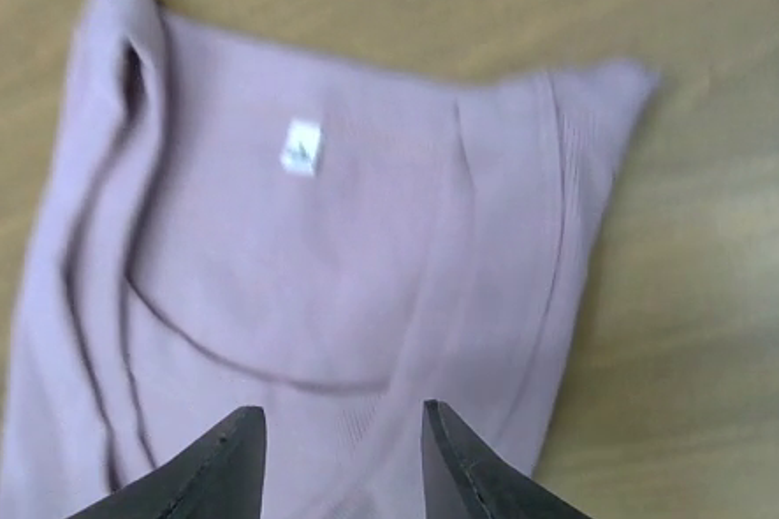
sideways offset the pink cloth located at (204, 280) vs gripper
Options: right: 2.0 in | left: 2.0 in
left: 2.0 in
how far forward along the approach axis is the pink cloth relative to the finger tips
Options: 3.5 in | 7.6 in | 1.6 in
3.5 in
